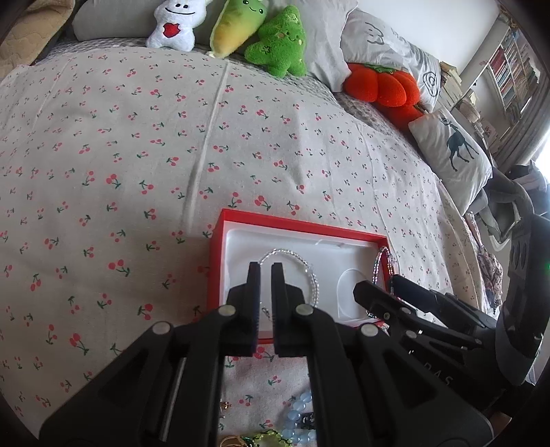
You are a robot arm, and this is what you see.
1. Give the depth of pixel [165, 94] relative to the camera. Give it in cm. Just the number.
22.9
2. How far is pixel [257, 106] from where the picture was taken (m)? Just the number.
0.281
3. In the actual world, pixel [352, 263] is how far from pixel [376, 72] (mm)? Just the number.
736
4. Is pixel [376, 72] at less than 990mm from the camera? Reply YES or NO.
YES
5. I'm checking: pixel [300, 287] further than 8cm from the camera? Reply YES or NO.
YES
